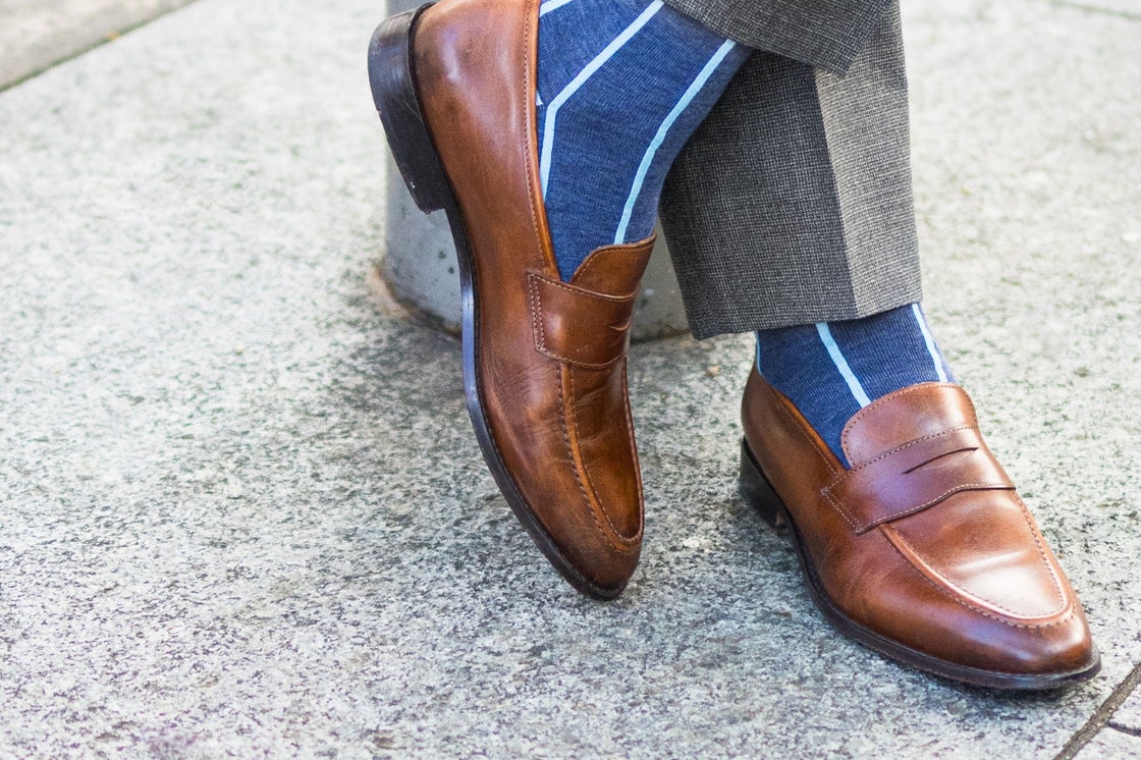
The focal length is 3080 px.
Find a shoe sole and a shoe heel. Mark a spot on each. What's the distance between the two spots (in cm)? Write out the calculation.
Shoe sole: pixel (430, 201), depth ≈ 139.9 cm
Shoe heel: pixel (405, 112), depth ≈ 139.2 cm
Offset across the image ≈ 4.2 cm
Depth offset = 139.9 - 139.2 = 0.7 cm
Straight-line distance = sqrt(offset across the image^2 + depth offset^2) = sqrt(4.2^2 + 0.7^2) = 4.3 cm
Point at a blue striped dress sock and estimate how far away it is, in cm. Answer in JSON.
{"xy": [617, 103], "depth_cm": 133.3}
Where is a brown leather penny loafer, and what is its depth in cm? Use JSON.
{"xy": [519, 280], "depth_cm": 135.7}
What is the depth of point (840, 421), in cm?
136.3
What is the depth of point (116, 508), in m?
1.412
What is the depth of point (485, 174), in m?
1.365
